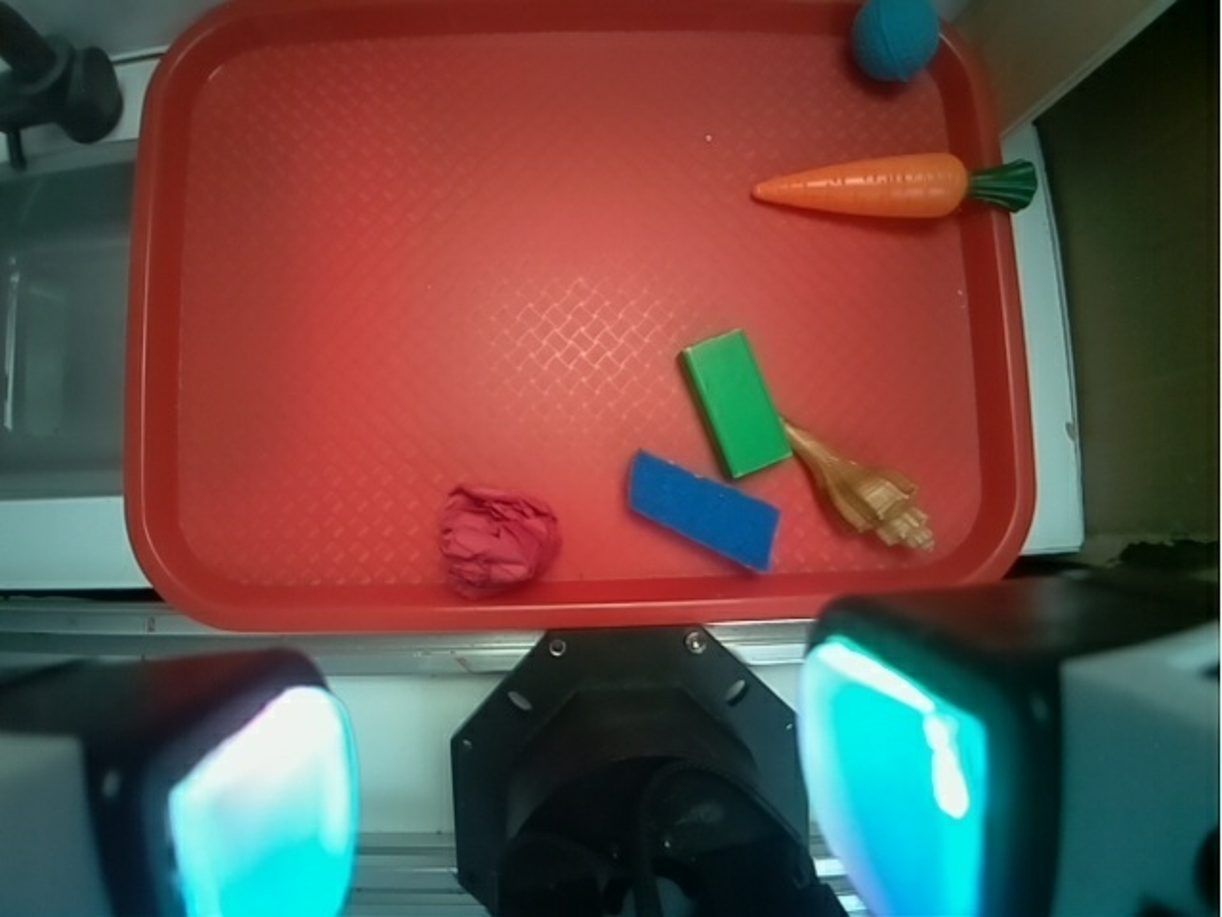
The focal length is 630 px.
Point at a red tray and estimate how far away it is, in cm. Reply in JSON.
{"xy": [384, 247], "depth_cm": 29.8}
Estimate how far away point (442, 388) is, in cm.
29.4
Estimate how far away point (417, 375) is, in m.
0.29
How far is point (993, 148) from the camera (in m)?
0.29
